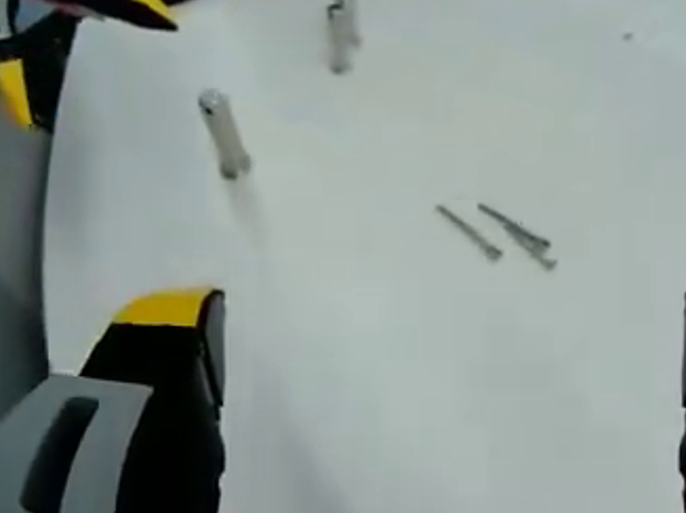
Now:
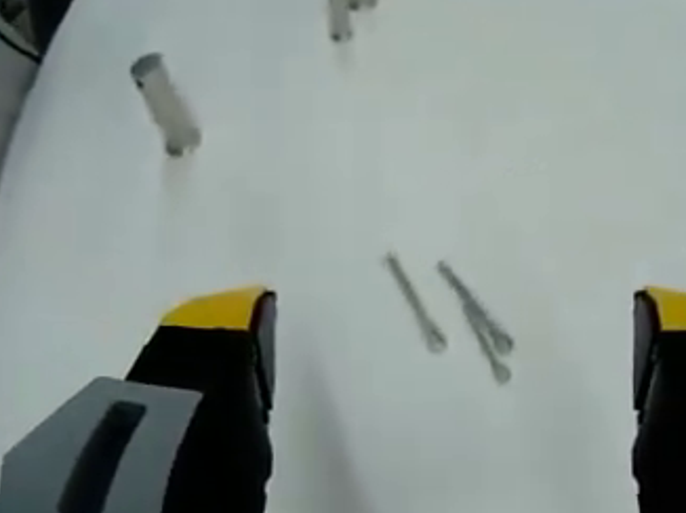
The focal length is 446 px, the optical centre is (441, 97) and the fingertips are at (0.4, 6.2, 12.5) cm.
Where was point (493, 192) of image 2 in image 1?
[499, 153]
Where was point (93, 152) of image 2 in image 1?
[149, 189]
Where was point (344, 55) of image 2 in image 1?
[349, 82]
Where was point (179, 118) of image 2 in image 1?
[235, 146]
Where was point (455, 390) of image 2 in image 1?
[519, 283]
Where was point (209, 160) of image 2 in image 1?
[264, 177]
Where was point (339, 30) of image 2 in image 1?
[340, 64]
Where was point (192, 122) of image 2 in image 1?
[243, 150]
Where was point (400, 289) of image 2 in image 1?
[455, 225]
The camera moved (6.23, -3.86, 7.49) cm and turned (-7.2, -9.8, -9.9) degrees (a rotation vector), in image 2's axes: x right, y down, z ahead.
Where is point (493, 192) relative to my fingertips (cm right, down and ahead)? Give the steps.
Same point in image 1: (499, 153)
Lens distortion: small
With the camera's turn undone = (499, 153) rotated by (7.2, 9.8, 9.9) degrees = (572, 114)
Disparity in x = 572 - 493 = 79 px
Pixels from centre = 572 - 441 = 131 px
Depth = (focal length * move right - pixels from centre * move ahead) / disparity = (446 * 6.23 - 131 * 7.49) / 79 = (2778.58 - 981.19) / 79 = 1797.39 / 79 = 22.8 cm
Right of the camera = (x - centre x) * depth / focal length = (493 - 441) * 22.8 / 446 = 2.7 cm
Down from the camera = (y - centre y) * depth / focal length = (192 - 97) * 22.8 / 446 = 4.9 cm
Offset = (right, down, depth) - fingertips = (2.7, 4.9, 22.8) - (0.4, 6.2, 12.5) = (2.3, -1.3, 10.3) cm
Is that point where the fingertips would close? no
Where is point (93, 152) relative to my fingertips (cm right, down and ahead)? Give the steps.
Same point in image 1: (149, 189)
Lens distortion: too large to triangulate
Depth ≈ 23.1 cm
Right of the camera ≈ -23.5 cm
Down from the camera ≈ 3.7 cm
Offset = (right, down, depth) - fingertips = (-23.5, 3.7, 23.1) - (0.4, 6.2, 12.5) = (-23.9, -2.5, 10.6) cm
Is that point where the fingertips would close? no
